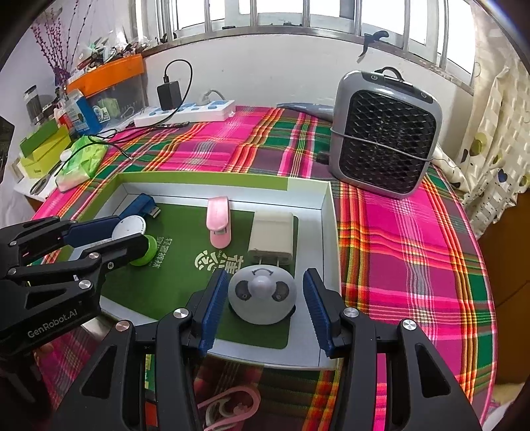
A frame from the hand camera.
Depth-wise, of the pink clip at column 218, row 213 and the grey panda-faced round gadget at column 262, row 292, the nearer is the grey panda-faced round gadget.
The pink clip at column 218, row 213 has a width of 1.9 centimeters.
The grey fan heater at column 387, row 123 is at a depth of 15.0 centimeters.
